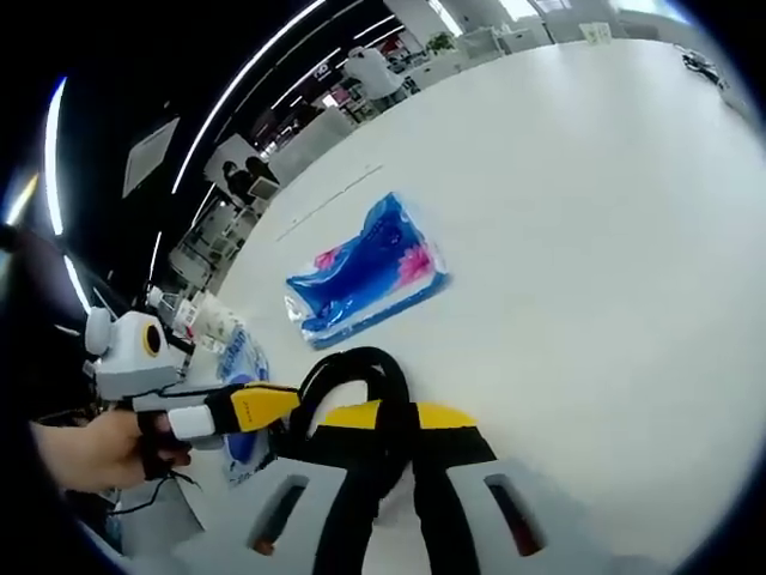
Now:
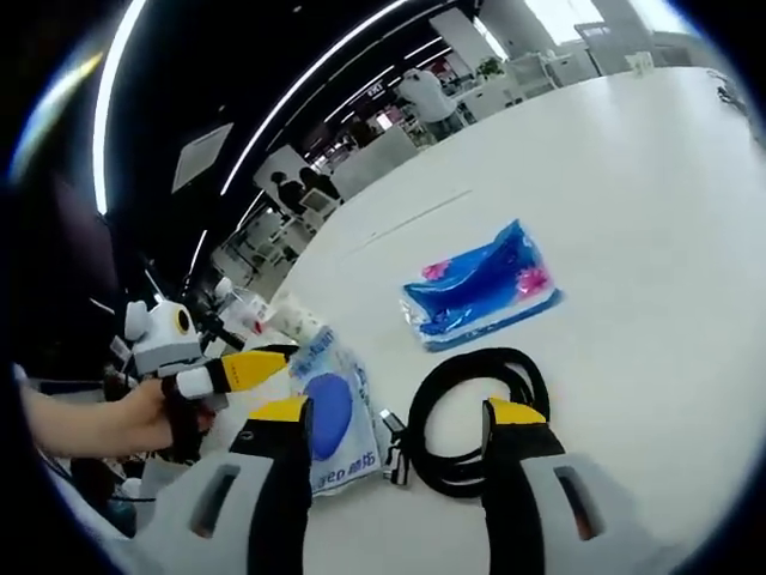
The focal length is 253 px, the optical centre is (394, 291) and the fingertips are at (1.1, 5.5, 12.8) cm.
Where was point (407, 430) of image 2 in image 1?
[288, 434]
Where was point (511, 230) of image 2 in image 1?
[386, 206]
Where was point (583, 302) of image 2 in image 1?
[474, 286]
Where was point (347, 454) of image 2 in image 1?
[256, 457]
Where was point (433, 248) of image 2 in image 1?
[340, 230]
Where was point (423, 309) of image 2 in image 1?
[306, 304]
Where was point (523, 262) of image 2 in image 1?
[407, 242]
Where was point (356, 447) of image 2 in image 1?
[260, 449]
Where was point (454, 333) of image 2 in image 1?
[334, 329]
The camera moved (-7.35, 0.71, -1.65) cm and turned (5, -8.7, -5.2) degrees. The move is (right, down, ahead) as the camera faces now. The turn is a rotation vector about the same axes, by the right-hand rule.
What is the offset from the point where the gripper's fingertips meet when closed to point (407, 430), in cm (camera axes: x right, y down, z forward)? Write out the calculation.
Same point in image 1: (288, 434)
Lens distortion: too large to triangulate
Depth ≈ 16.4 cm
Right of the camera ≈ 0.9 cm
Down from the camera ≈ 10.2 cm
Offset = (right, down, depth) − fingertips = (0.9, 10.2, 16.4) − (1.1, 5.5, 12.8) = (-0.2, 4.7, 3.6) cm
Between the fingers? no
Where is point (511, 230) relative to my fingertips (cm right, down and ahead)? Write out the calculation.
Same point in image 1: (386, 206)
Lens distortion: too large to triangulate
Depth ≈ 19.2 cm
Right of the camera ≈ 9.8 cm
Down from the camera ≈ -5.1 cm
Offset = (right, down, depth) − fingertips = (9.8, -5.1, 19.2) − (1.1, 5.5, 12.8) = (8.7, -10.6, 6.4) cm
Between the fingers? no
